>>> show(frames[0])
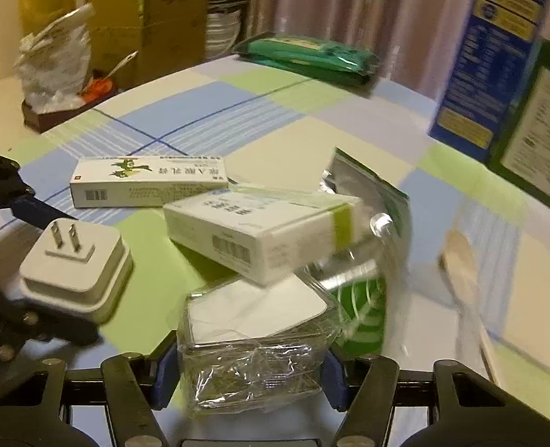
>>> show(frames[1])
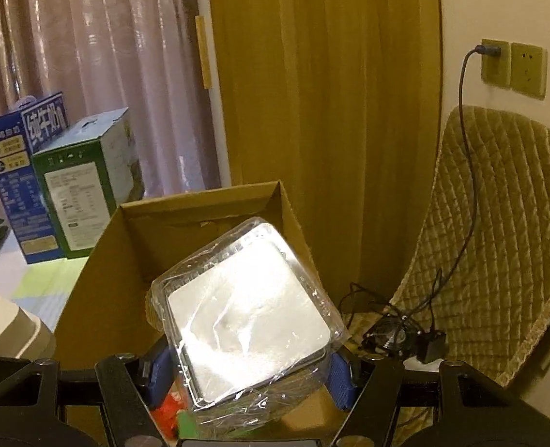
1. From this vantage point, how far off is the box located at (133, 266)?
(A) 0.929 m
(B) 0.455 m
(B) 0.455 m
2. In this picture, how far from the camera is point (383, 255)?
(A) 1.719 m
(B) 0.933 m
(B) 0.933 m
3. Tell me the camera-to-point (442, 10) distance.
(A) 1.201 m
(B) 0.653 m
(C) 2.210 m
(B) 0.653 m
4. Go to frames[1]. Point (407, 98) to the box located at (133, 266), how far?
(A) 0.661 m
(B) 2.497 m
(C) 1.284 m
(A) 0.661 m
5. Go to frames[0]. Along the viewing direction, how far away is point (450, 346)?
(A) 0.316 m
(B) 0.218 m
(B) 0.218 m
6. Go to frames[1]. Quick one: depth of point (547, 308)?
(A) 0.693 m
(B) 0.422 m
(B) 0.422 m
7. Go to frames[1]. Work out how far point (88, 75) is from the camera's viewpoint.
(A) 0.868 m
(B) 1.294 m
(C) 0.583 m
(B) 1.294 m
